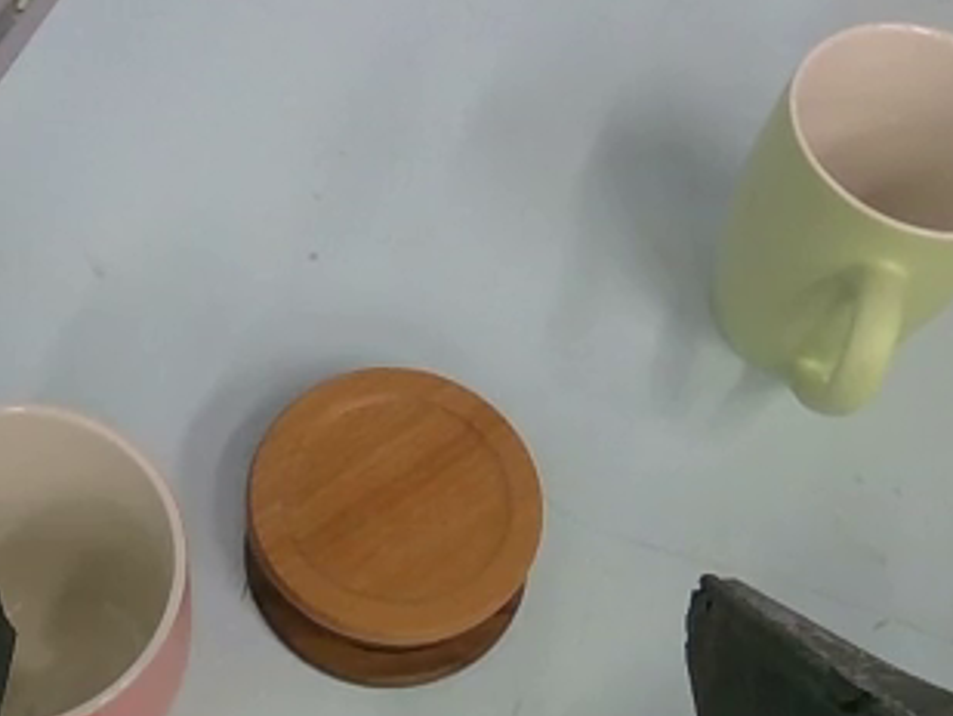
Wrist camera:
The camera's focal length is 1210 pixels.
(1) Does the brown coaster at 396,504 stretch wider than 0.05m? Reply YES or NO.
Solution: YES
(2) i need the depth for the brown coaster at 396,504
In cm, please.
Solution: 36.4cm
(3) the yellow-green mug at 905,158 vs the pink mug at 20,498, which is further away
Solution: The yellow-green mug
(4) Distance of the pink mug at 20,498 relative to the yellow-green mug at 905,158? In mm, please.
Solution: 299mm
